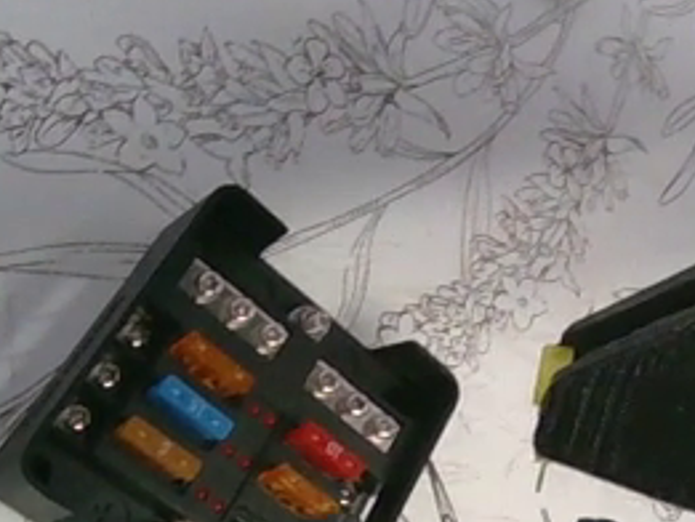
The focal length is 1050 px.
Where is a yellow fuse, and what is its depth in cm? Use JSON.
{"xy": [137, 432], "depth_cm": 22.9}
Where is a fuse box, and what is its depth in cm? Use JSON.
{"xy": [219, 419], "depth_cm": 24.1}
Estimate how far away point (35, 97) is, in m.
0.26
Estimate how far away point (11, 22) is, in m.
0.26
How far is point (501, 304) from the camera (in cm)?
34.5
